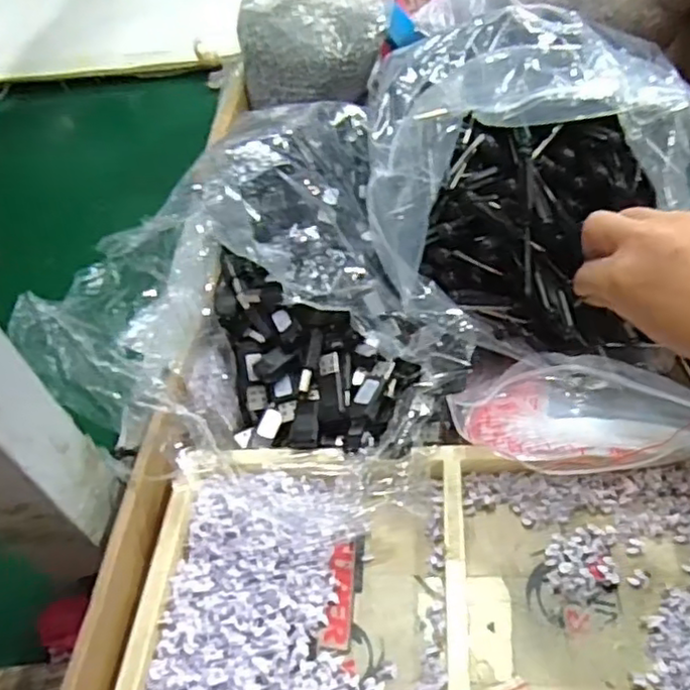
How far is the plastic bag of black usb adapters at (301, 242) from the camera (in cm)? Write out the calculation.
Edge pixels: (13, 344), (472, 347)
Physical size ~ 28.6 cm
Apparent size = sqrt((472 - 13)**2 + (347 - 344)**2) = 459 px
Focal length ~ 660 px
Depth = focal length * physical size / apparent size = 660 * 28.6 / 459 = 41.1 cm
